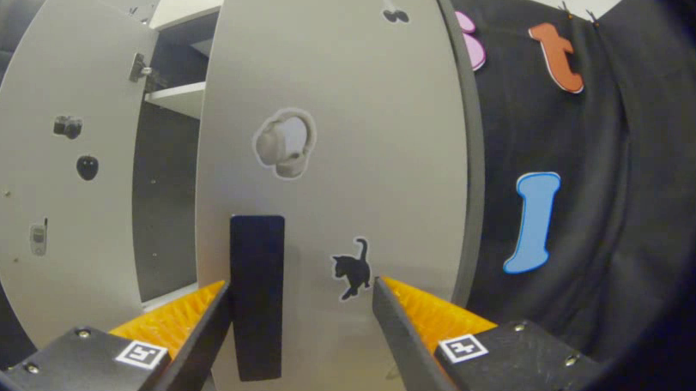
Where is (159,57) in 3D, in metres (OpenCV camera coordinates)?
(-0.330, -0.277, 0.350)

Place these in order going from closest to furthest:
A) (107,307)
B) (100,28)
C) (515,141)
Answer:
1. (100,28)
2. (107,307)
3. (515,141)

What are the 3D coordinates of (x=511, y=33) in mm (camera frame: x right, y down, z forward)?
(508, -499, 570)

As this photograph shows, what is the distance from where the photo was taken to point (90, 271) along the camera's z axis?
0.251 meters

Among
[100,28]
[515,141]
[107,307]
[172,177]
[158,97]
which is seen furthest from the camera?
[515,141]

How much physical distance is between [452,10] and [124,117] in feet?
1.636

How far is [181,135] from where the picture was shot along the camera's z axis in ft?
1.529

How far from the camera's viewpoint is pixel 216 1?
12.20 inches

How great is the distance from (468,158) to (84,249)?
0.490 m

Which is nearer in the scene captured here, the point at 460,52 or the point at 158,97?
the point at 460,52

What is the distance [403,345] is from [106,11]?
0.538 m

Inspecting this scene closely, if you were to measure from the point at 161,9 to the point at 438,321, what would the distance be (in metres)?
0.641

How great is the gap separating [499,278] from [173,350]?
72.0cm

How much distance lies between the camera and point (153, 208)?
0.404 metres

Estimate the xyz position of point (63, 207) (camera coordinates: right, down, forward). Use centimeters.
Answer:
(-35.2, 3.1, 21.0)

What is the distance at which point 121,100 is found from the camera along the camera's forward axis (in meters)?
0.291

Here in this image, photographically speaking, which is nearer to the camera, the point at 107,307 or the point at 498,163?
the point at 107,307

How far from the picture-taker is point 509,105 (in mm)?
576

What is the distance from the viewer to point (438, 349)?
0.081 metres

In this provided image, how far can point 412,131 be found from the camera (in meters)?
0.219

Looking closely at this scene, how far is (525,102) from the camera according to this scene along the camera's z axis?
1.869 feet

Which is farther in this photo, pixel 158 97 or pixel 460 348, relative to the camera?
pixel 158 97

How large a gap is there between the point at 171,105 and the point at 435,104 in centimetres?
44.8
